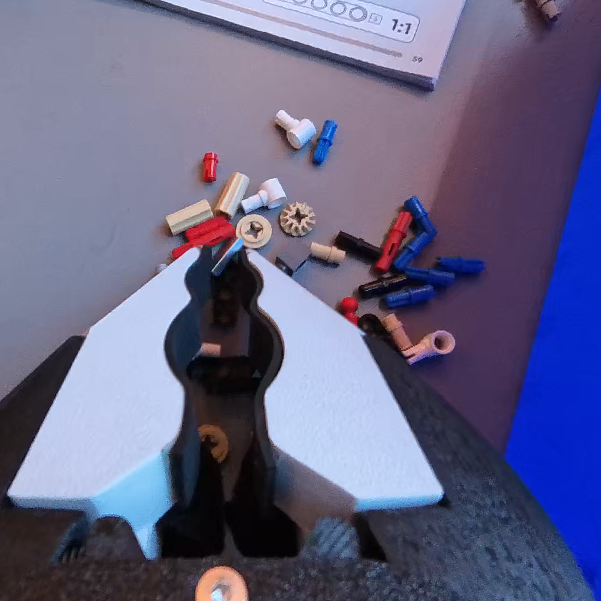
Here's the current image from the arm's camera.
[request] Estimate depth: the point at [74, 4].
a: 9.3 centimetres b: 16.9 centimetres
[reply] b
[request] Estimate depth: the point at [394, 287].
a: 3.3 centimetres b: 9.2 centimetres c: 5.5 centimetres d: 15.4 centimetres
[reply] d
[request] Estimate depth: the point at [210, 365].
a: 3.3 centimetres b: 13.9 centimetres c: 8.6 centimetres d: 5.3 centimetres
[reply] b
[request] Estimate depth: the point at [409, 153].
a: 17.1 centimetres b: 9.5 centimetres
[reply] a
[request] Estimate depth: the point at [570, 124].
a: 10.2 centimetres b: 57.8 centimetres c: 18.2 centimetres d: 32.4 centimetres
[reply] c
